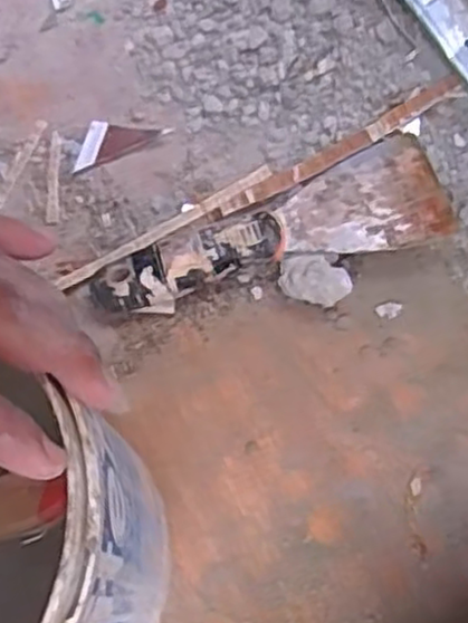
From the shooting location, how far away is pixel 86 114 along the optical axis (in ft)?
1.639

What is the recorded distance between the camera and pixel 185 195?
0.474 meters

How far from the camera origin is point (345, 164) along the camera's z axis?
45.4cm

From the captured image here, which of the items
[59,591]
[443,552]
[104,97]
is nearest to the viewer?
[59,591]

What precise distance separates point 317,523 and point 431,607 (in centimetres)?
7.2

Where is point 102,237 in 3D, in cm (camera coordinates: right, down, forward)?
(-7.7, -4.3, 47.3)

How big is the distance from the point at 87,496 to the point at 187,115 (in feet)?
1.021

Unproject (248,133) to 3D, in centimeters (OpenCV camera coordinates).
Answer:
(1.0, -10.8, 48.8)

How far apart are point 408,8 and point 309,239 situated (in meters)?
0.147

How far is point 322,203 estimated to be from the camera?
444mm

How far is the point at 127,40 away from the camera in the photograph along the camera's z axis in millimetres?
514

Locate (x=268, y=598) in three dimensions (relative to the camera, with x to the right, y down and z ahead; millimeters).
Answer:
(18, 150, 397)

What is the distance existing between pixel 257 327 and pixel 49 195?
150 mm

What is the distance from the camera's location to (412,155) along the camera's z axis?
0.449 metres

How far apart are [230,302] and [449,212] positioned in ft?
0.435

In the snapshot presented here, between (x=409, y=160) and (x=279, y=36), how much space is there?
11.8 cm

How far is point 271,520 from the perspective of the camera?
1.346 feet

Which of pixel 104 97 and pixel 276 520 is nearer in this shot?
pixel 276 520

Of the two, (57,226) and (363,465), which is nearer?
(363,465)

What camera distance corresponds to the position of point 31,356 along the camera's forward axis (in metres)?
0.236

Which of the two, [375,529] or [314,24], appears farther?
[314,24]

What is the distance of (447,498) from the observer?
0.403 m

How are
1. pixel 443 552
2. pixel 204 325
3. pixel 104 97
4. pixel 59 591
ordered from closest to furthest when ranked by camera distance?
pixel 59 591, pixel 443 552, pixel 204 325, pixel 104 97
